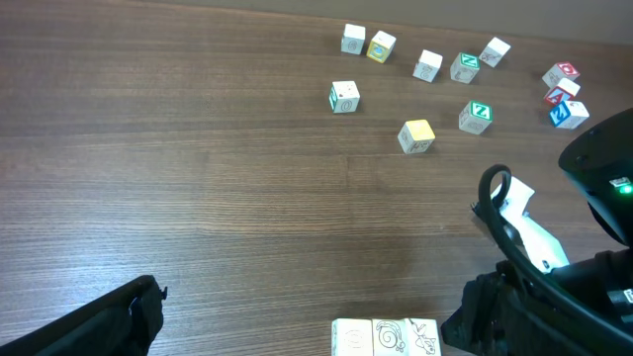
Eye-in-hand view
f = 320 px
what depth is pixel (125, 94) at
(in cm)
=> 39.5 centimetres
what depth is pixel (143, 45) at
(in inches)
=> 17.4 inches
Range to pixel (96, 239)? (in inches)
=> 12.0 inches
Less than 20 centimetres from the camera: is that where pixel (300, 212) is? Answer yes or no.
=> No
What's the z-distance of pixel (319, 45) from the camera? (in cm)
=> 49.3 centimetres
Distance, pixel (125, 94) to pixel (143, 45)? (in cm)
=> 9.2 centimetres
